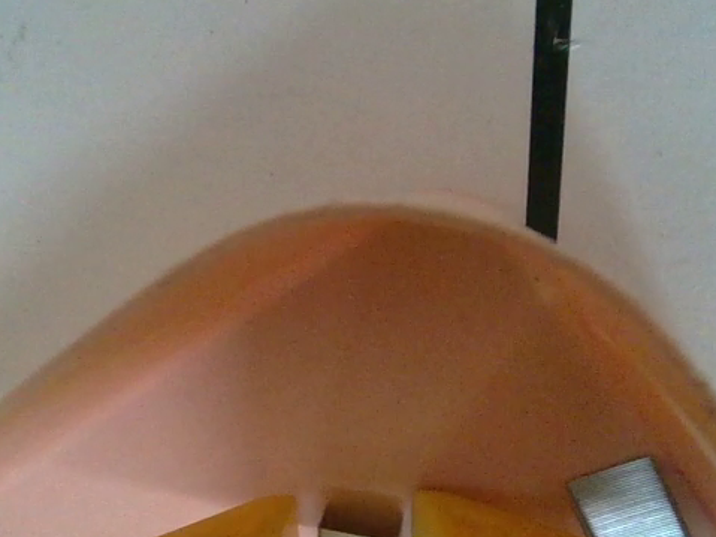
**What's the 3D distance the spot at pixel <293, 485> to the spot at pixel <244, 352>?**
0.024 m

**how far away is the spot at pixel <175, 453> from the camera in this shot**
0.096 m

**The spot at pixel <293, 485> is how far from the camera?**
0.093 m

